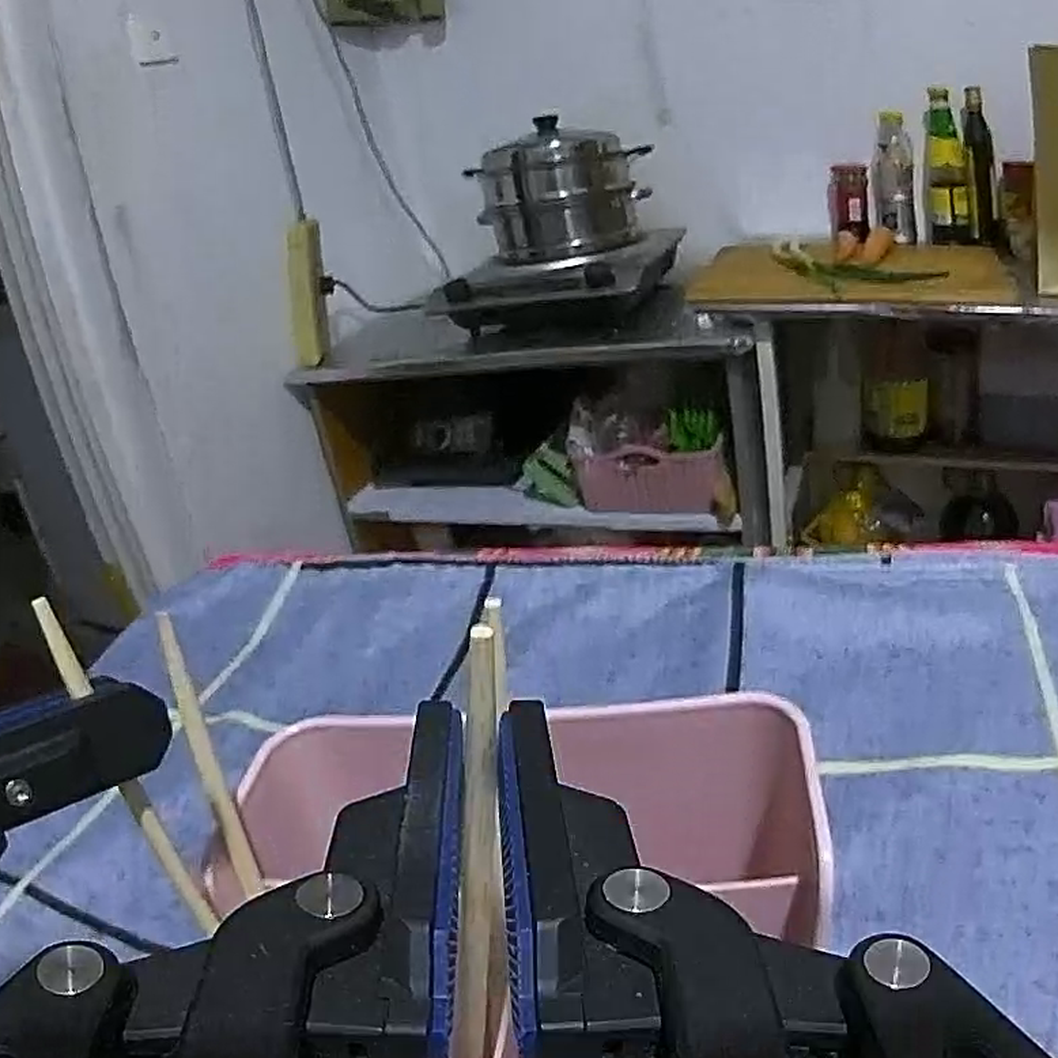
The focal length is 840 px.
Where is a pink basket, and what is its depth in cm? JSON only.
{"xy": [639, 480], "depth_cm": 118.4}
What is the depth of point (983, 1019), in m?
0.053
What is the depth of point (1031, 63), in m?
0.713
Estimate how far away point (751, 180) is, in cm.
132.2
